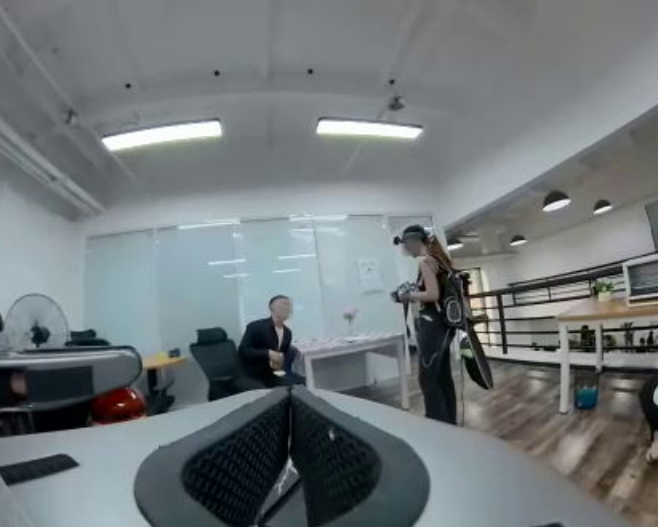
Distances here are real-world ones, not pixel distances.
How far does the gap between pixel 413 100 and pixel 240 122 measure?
7.630ft

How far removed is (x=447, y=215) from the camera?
3.842 m

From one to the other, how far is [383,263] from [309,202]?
4.470 ft

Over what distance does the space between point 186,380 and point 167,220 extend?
6.994 ft

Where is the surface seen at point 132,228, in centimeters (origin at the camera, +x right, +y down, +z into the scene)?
(-266.9, -51.4, 265.4)

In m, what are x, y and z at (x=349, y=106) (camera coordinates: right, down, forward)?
(0.316, -2.031, 2.876)

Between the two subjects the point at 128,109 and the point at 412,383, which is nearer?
the point at 128,109

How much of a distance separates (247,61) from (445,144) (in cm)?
312.2

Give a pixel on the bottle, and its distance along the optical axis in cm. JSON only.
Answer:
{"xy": [120, 407], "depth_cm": 11.2}

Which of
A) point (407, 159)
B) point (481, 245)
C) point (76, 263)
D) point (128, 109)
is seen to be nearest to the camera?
point (128, 109)

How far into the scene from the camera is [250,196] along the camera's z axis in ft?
10.469

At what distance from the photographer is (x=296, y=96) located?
8.233 ft

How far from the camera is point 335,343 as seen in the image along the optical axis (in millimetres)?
2247

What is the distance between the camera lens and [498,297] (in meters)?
3.130

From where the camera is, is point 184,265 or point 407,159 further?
point 407,159

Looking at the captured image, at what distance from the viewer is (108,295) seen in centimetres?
239.1

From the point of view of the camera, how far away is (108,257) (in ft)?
8.158

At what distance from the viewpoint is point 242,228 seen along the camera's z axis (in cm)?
307.2
